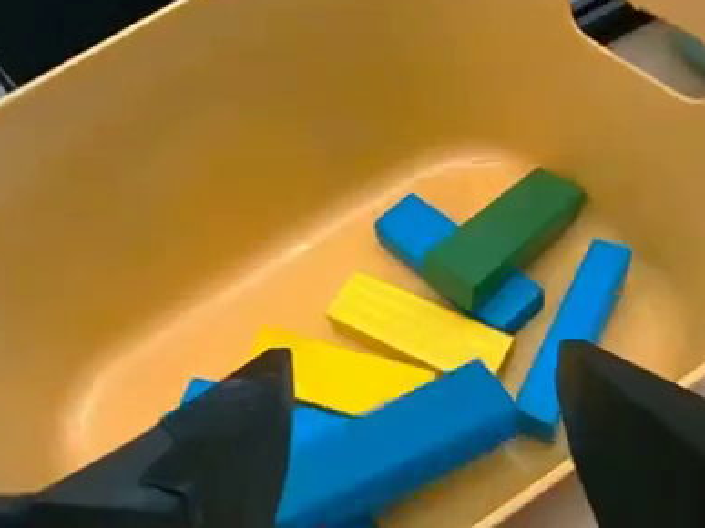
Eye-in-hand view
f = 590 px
> is the point at (571, 355) more distant from the lens than the point at (571, 279)
Reply YES or NO.
NO
> How much distance lies between the point at (571, 279) and the point at (571, 355), point to point (cm)?
Estimated: 15.1 cm.
> Estimate how far from the lens the point at (10, 392) is. I need it in cm.
Roughly 23.7 cm.
> What's the z-distance of the point at (450, 308) from the camera (cm)?
Roughly 24.2 cm.
